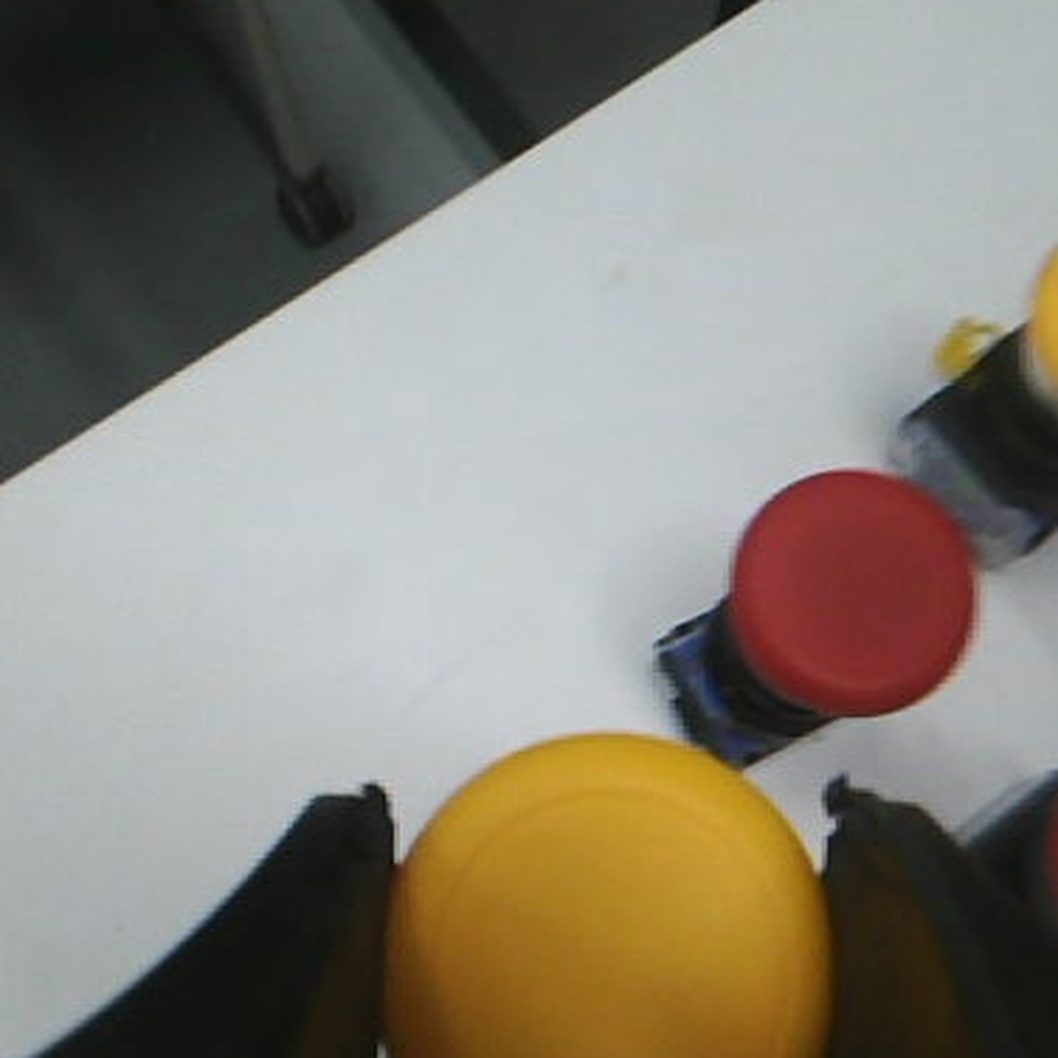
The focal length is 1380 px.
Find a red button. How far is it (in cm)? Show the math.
Pixel: (853, 575)
Opposite edges: (852, 471), (852, 716)
Span in the image = 716 - 471 = 245 px
Actual span: about 3.7 cm
Distance = focal length * actual span / span in the image = 1380 * 3.7 / 245 = 20.8 cm
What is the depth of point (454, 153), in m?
1.140
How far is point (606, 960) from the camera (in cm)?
11.5
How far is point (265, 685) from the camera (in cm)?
26.8
